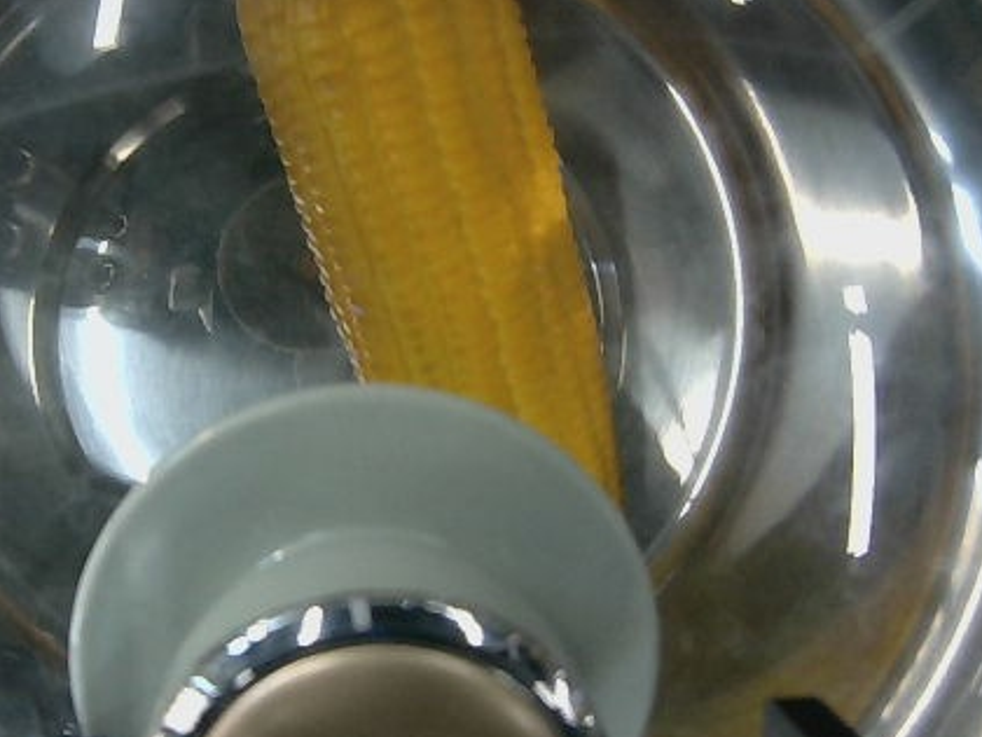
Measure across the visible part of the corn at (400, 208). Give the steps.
Real size ≈ 4.7 cm
Opposite edges: (307, 233), (558, 167)
Apparent size = √((558 − 307)² + (233 − 167)²) = 260 px
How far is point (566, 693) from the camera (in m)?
0.104
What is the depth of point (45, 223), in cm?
23.5
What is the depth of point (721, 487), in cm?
24.1
